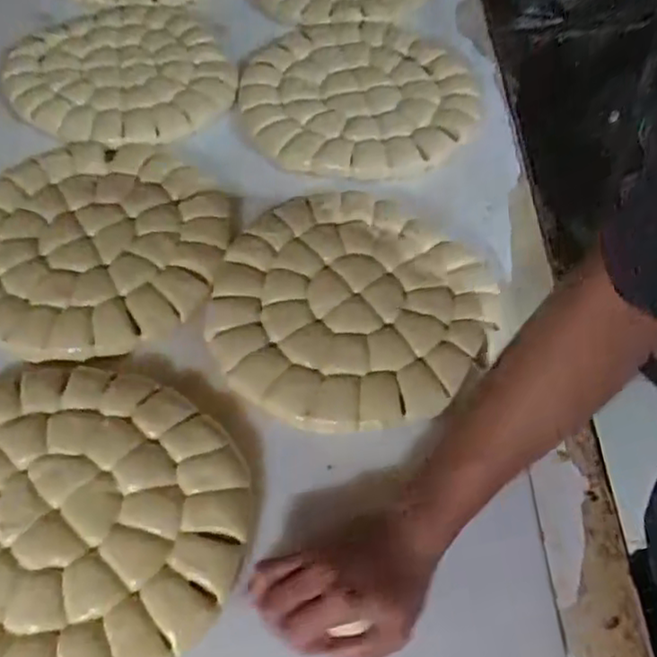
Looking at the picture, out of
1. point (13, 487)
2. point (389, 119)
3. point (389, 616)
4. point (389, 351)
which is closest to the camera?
point (389, 616)

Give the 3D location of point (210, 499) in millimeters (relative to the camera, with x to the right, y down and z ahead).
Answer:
(-96, 140, 546)

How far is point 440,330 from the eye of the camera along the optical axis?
0.637m

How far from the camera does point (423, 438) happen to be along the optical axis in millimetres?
593

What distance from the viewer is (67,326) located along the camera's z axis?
645 mm

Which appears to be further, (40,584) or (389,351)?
(389,351)

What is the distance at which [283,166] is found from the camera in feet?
2.612

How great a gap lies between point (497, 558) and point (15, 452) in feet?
1.340

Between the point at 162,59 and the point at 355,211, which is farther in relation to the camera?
the point at 162,59

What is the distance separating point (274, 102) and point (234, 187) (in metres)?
0.140

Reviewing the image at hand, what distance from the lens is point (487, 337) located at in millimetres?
641

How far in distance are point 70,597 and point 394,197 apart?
51.0 centimetres

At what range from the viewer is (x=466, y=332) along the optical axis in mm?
639

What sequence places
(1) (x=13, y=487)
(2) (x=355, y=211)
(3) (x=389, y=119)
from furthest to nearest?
(3) (x=389, y=119) > (2) (x=355, y=211) > (1) (x=13, y=487)

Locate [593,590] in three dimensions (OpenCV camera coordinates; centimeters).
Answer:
(20.9, 20.6, 52.8)

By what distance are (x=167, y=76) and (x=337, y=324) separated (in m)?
0.462

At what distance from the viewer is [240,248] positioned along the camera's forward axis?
708mm

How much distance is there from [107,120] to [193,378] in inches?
15.73

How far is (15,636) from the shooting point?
489 mm

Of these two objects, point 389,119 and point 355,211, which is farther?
point 389,119

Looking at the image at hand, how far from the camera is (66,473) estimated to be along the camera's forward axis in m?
0.550

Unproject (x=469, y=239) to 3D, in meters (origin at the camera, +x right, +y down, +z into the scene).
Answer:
(0.155, -0.098, 0.732)

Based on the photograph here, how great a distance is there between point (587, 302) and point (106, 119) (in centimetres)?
64.5
